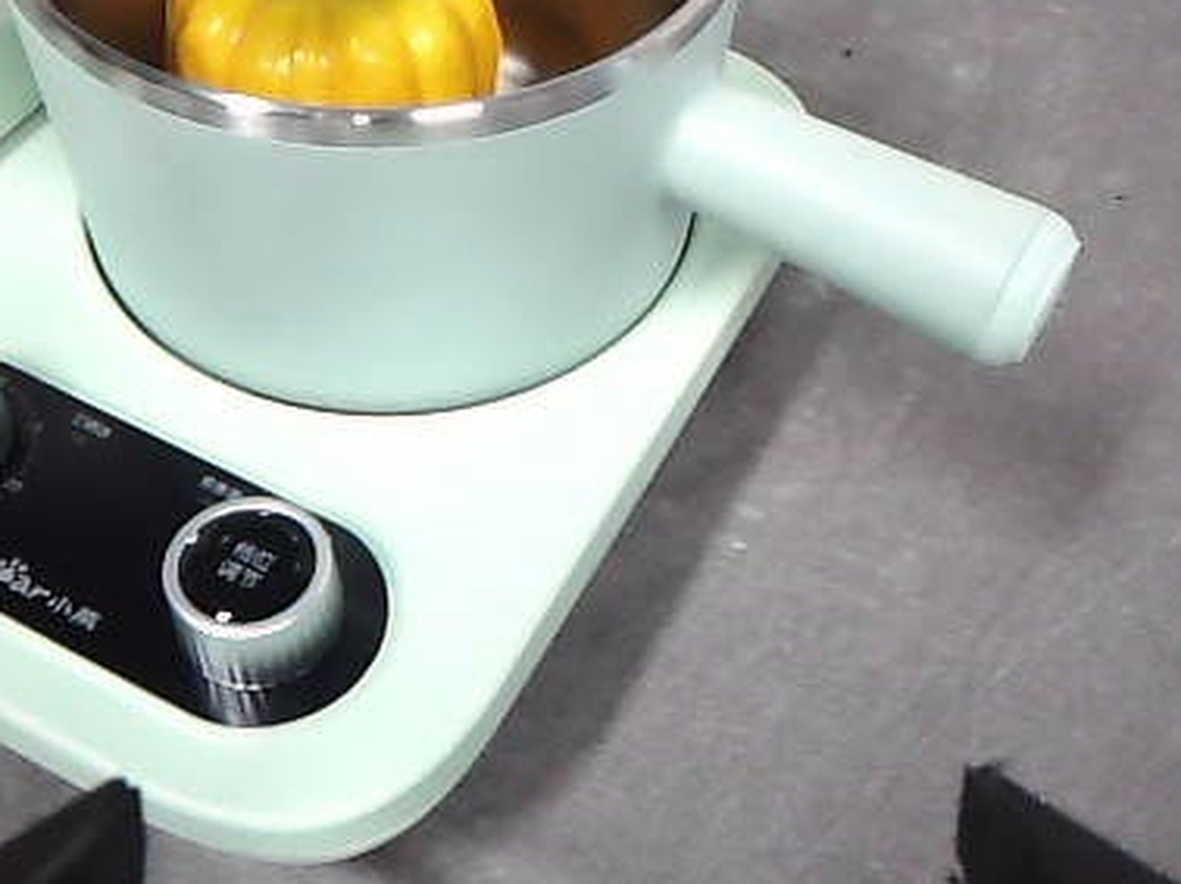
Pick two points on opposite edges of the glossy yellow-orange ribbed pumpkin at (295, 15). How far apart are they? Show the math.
Actual size ~ 7.7 cm
Endpoints: (166, 23), (490, 5)
Size in the image = sqrt((490 - 166)**2 + (23 - 5)**2) = 324 px
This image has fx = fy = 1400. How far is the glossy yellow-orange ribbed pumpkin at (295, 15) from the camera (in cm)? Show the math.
Distance = focal length * actual size / size in the image = 1400 * 7.7 / 324 = 33.3 cm
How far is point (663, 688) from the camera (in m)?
0.345
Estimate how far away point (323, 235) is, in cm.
27.3
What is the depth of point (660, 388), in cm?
32.7
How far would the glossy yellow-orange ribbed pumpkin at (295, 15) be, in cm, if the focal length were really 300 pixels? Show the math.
Distance = focal length * actual size / size in the image = 300 * 7.7 / 324 = 7.1 cm
